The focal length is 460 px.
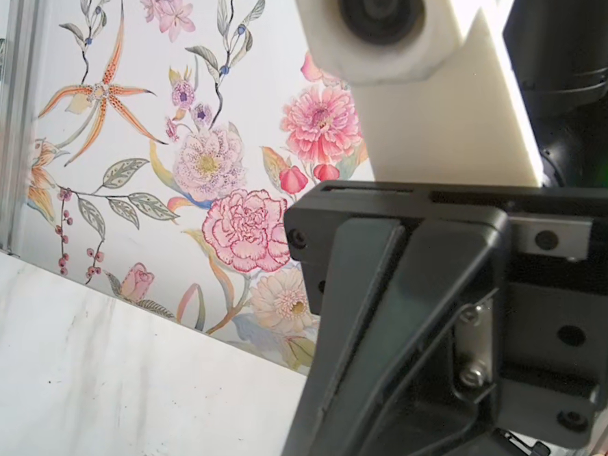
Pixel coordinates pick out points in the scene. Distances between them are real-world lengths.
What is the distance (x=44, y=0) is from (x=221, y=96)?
1.013ft

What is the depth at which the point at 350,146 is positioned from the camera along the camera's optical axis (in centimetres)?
70.4

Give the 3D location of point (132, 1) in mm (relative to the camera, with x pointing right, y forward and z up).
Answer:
(-257, 720, 312)

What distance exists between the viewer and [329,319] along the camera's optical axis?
0.12 metres

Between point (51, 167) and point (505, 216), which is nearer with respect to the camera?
point (505, 216)

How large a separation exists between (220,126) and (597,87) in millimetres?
608

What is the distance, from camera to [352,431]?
97 mm

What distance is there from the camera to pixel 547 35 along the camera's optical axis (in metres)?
0.17

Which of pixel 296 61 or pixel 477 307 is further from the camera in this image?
pixel 296 61

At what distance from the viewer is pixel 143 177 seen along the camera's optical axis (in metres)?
0.76

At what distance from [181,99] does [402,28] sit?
680 mm

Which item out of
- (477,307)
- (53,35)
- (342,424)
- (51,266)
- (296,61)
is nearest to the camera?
(342,424)

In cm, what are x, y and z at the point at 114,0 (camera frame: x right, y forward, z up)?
(-28.6, 72.4, 31.5)

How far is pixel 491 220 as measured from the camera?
4.79 inches

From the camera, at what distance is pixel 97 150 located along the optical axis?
0.76 metres

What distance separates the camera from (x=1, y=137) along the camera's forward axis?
75.7cm

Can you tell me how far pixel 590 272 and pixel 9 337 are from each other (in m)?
0.61

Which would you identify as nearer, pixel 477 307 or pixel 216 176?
pixel 477 307

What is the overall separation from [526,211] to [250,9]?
646 millimetres

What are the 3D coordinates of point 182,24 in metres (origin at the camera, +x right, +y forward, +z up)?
(-0.181, 0.714, 0.278)

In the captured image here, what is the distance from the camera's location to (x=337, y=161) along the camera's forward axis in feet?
2.33

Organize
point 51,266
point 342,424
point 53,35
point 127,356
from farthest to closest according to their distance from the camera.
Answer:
point 51,266 → point 53,35 → point 127,356 → point 342,424
